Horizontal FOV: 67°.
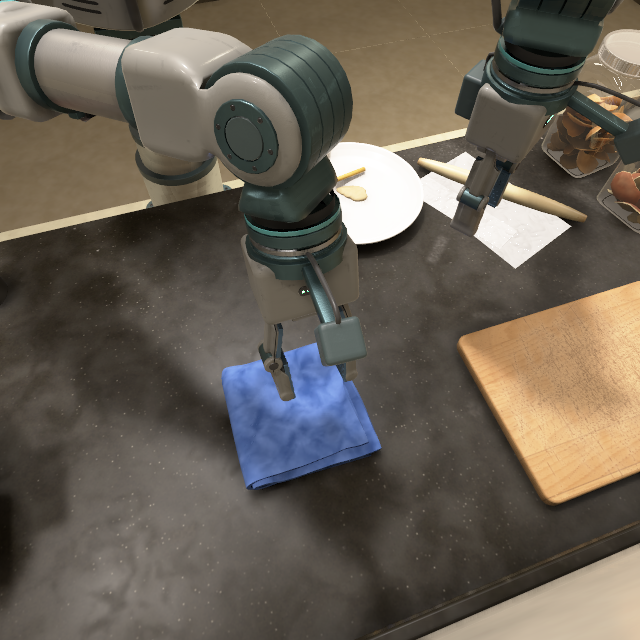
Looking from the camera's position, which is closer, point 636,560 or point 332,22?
point 636,560

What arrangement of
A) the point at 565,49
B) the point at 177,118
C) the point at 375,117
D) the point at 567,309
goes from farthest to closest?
the point at 375,117 → the point at 567,309 → the point at 565,49 → the point at 177,118

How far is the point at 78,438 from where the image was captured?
513mm

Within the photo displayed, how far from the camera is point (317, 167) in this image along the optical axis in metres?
0.30

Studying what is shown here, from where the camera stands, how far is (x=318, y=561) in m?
0.45

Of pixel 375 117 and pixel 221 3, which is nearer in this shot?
pixel 375 117

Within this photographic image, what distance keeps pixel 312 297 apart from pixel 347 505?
0.906 feet

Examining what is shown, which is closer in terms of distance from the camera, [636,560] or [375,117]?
[636,560]

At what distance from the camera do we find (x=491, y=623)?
312 mm

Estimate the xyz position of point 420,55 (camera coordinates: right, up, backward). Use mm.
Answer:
(486, 1280, -2336)

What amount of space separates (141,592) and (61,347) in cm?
29.0

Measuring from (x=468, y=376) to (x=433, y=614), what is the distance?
0.830 feet

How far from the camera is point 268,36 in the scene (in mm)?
2410

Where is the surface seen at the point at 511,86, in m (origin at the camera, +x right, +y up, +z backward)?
(0.141, 0.172, -0.355)

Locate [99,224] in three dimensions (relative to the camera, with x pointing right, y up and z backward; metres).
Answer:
(-0.308, 0.133, -0.673)

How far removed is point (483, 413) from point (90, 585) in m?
0.42

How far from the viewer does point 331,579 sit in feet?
1.46

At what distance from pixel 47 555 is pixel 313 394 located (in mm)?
295

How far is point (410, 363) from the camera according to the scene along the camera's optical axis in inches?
22.23

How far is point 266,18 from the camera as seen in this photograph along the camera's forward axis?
2500 millimetres

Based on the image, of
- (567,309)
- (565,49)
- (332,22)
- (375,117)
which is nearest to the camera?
(565,49)

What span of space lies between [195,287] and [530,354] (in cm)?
41.5

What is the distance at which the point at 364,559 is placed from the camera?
455mm
